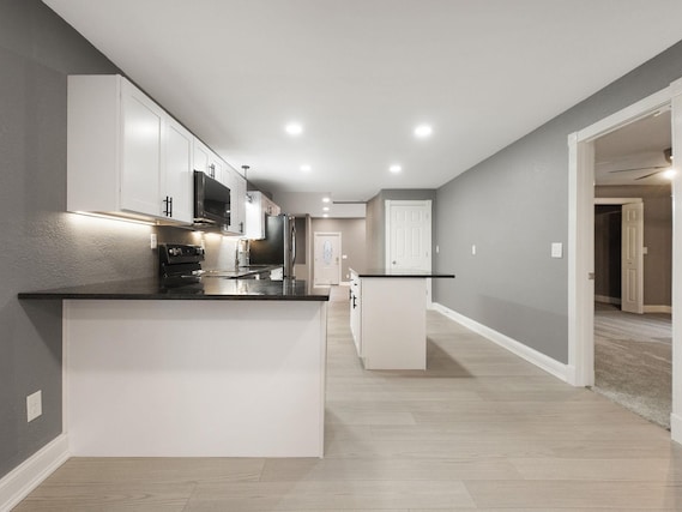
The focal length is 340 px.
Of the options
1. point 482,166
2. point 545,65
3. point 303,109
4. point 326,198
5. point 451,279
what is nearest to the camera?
point 545,65

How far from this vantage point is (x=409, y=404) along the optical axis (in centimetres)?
247

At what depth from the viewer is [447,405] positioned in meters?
2.45

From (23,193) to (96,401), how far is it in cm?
110

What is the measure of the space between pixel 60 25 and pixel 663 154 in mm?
6152

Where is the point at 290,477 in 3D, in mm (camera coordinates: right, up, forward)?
(-248, -1091, 1651)

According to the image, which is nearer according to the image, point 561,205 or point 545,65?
point 545,65

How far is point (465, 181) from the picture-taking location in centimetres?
532

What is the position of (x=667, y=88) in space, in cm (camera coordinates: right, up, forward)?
(200, 103, 210)

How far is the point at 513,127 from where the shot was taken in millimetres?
3422

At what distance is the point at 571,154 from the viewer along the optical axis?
2.93 meters

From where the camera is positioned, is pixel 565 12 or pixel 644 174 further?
pixel 644 174

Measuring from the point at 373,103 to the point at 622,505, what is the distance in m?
2.86

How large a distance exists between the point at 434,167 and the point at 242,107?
10.2ft

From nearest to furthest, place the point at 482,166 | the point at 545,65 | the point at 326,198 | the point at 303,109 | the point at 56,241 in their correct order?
the point at 56,241, the point at 545,65, the point at 303,109, the point at 482,166, the point at 326,198

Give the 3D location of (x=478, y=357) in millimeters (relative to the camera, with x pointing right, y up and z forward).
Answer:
(1464, -1084, 3610)

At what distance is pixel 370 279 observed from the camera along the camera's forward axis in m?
3.23

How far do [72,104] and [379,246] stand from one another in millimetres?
5733

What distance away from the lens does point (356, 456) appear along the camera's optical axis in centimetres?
183

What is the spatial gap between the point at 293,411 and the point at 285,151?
316cm

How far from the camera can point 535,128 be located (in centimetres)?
346

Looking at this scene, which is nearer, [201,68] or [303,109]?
[201,68]

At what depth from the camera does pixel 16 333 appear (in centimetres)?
148
